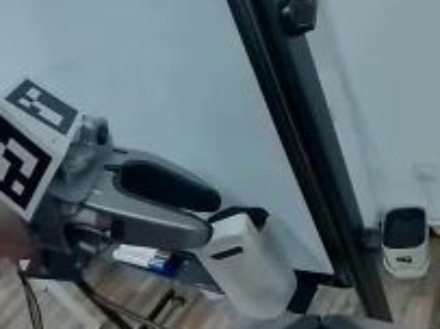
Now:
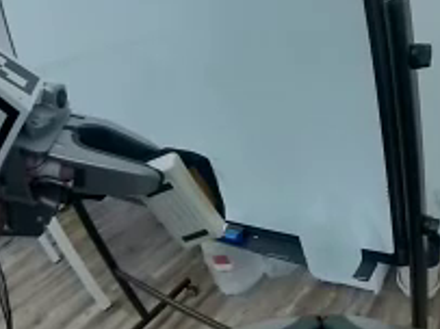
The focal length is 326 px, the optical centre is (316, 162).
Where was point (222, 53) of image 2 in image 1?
[88, 58]
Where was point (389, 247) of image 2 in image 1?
[327, 268]
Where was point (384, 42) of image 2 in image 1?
[246, 4]
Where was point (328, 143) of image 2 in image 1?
[221, 152]
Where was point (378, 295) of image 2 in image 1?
hidden
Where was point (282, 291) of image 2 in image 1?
hidden
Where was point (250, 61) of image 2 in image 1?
[115, 63]
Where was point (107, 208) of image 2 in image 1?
hidden
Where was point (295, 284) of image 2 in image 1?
hidden
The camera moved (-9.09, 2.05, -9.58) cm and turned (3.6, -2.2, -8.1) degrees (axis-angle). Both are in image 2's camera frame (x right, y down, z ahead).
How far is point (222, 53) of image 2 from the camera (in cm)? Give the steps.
Same point in image 1: (88, 58)
Lens distortion: too large to triangulate
Estimated depth ≈ 41.5 cm
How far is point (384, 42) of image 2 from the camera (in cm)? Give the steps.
Same point in image 1: (246, 4)
Lens distortion: too large to triangulate
Estimated depth ≈ 30.7 cm
